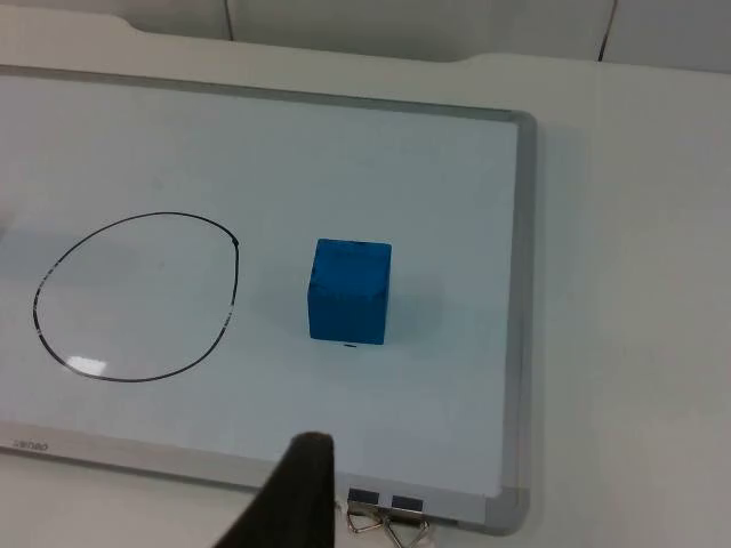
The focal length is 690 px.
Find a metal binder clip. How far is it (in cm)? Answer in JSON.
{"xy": [387, 523], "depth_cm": 38.9}
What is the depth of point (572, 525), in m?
0.391
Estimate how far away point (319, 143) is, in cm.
61.1
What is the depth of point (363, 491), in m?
0.397
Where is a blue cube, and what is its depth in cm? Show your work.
Position in the image: (351, 291)
Edges: (344, 343), (352, 241)
Apparent size = sqrt((352 - 344)^2 + (343 - 241)^2) = 102 px
True size: about 6.9 cm
Depth = focal length * true size / apparent size = 690 * 6.9 / 102 = 46.7 cm
